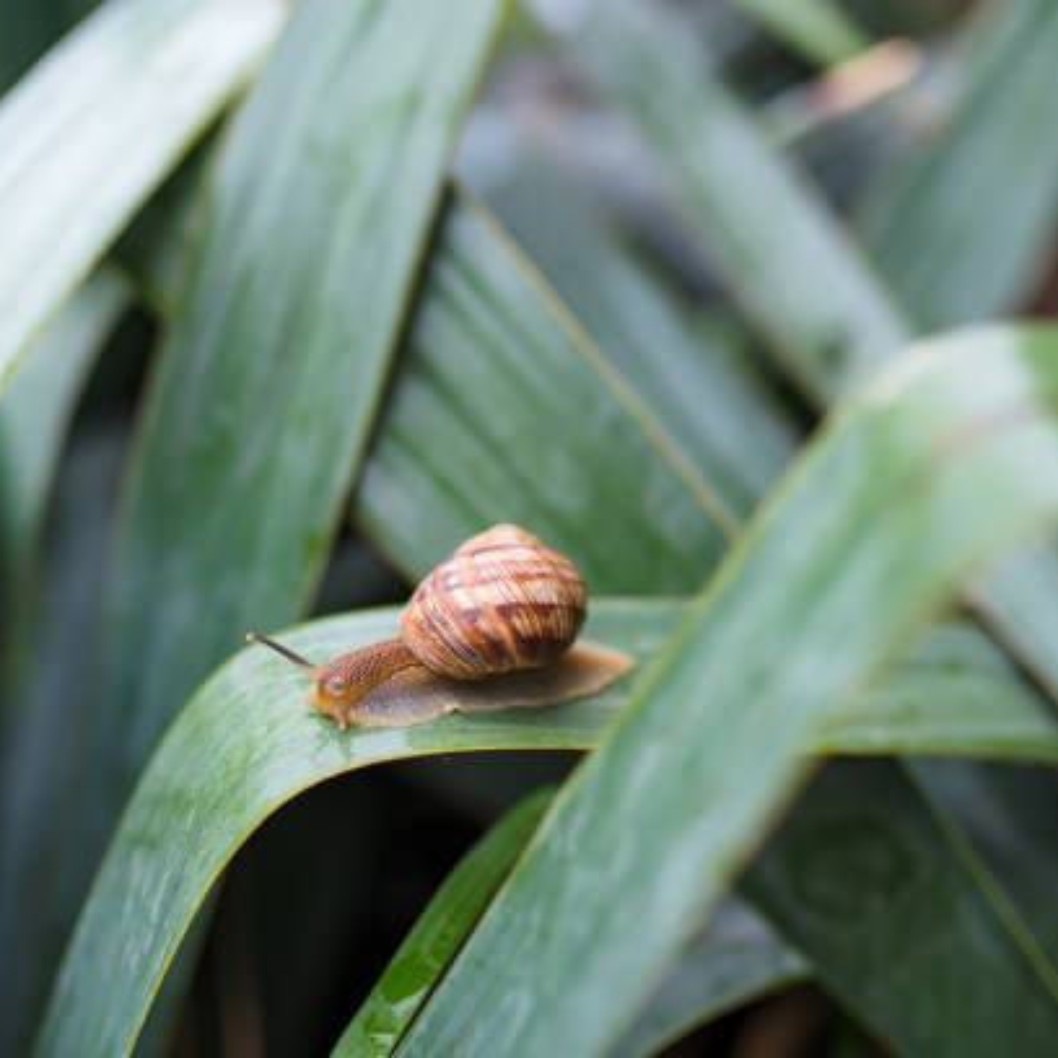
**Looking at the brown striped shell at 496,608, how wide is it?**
3.0 cm.

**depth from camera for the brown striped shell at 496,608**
25.3 cm.

